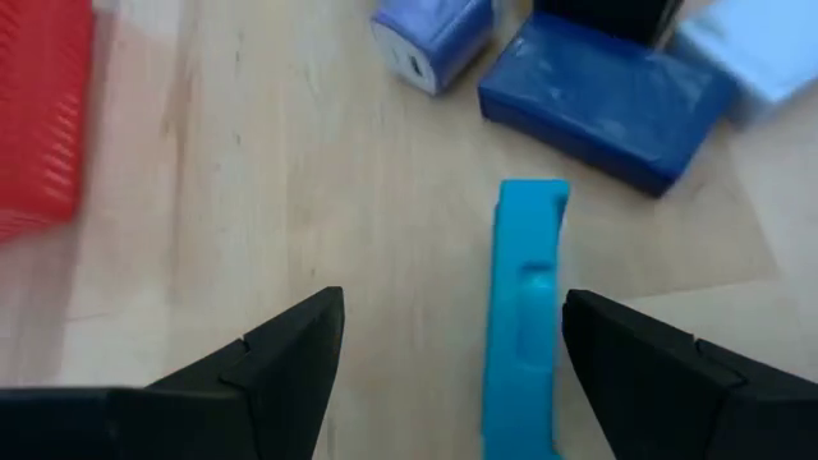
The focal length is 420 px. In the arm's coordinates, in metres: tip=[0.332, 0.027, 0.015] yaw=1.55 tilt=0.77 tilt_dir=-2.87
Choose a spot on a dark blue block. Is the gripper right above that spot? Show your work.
Dark blue block: pixel (607, 104)
Spot straight below the gripper: (460, 313)
Error right in the picture ≈ 0.046 m
Error up in the picture ≈ 0.053 m
Picture right, in the arm's axes = (cos(yaw), sin(yaw)) = (cos(1.55), sin(1.55)) = (0.021, 1.000)
Picture up, in the arm's axes = (-sin(yaw), cos(yaw)) = (-1.000, 0.021)
Move = error right * picture right + error up * picture up = 0.046 * (0.021, 1.000) + 0.053 * (-1.000, 0.021) = (-0.052, 0.047) m
Goal = tip + move = (0.332, 0.027) + (-0.052, 0.047) = (0.280, 0.074) m
Distance to move = sqrt((-0.052)^2 + 0.047^2) = 0.070 m
Lined up (within 0.02 m)? 0.070 >= 0.02, so no
